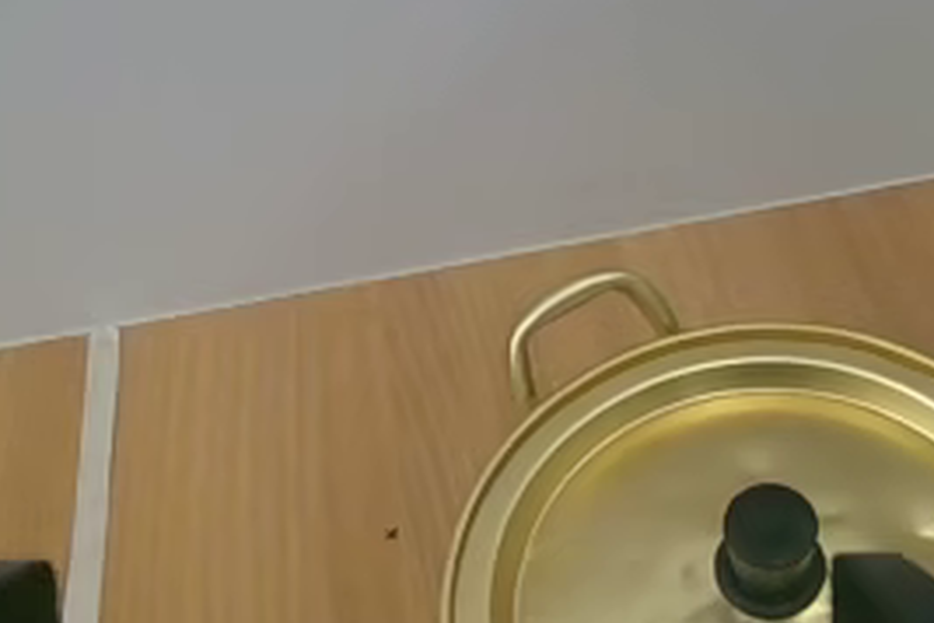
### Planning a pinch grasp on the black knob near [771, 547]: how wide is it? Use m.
Approximately 0.025 metres

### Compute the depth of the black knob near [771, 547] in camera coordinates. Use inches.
Approximately 12.8 inches

